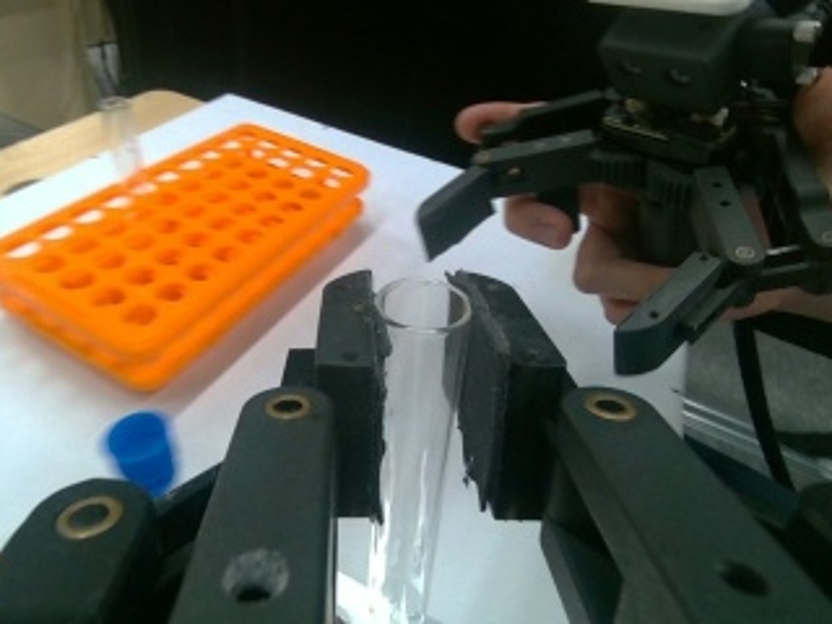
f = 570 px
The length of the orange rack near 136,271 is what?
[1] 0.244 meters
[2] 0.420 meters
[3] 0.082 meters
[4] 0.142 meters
[1]
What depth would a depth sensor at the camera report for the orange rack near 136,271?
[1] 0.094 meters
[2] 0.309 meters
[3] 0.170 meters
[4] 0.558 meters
[2]
